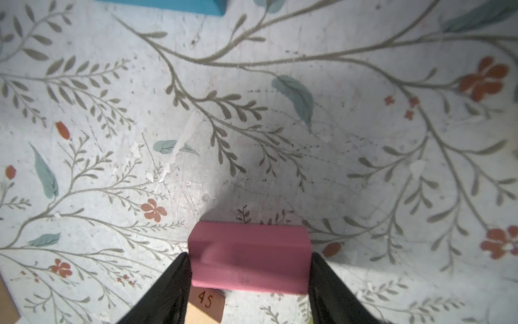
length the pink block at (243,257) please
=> About 58 millimeters
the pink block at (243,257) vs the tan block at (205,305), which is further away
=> The tan block
